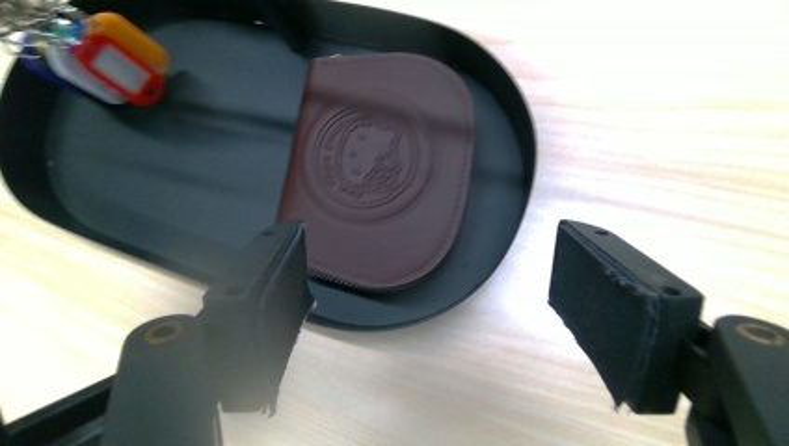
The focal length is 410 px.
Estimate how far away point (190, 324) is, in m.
0.067
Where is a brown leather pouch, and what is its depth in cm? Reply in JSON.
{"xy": [382, 168], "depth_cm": 19.9}
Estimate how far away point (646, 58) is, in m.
0.204
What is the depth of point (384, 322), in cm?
19.4
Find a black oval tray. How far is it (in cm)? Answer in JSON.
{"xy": [503, 119], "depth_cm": 20.5}
